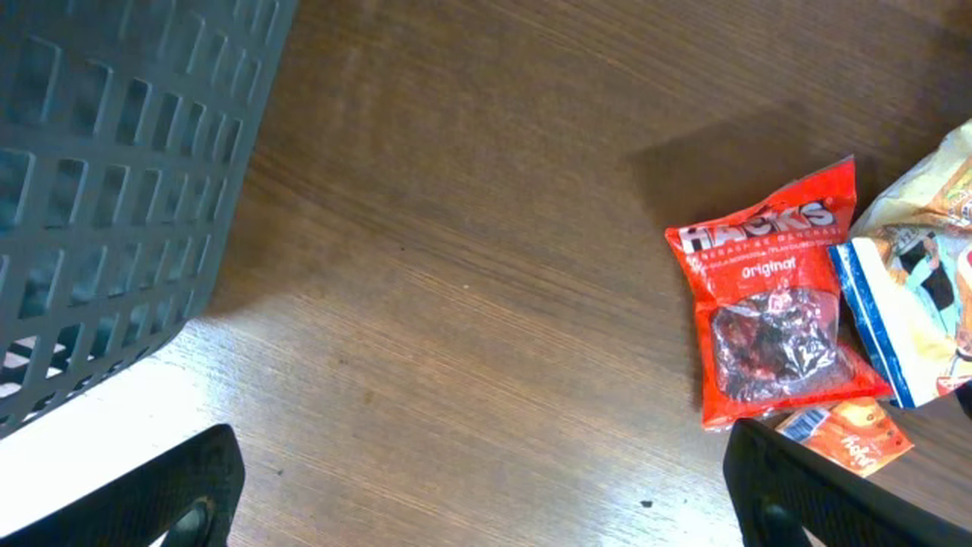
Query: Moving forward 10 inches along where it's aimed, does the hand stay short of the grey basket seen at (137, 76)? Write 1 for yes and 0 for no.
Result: 0
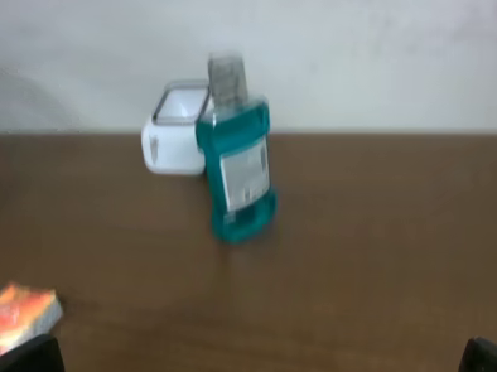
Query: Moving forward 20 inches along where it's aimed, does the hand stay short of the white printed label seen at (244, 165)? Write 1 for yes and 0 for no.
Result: 0
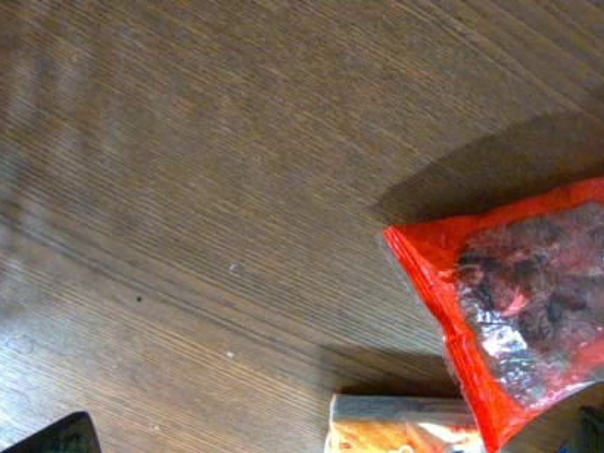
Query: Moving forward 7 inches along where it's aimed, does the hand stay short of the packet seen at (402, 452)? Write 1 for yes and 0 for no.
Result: 0
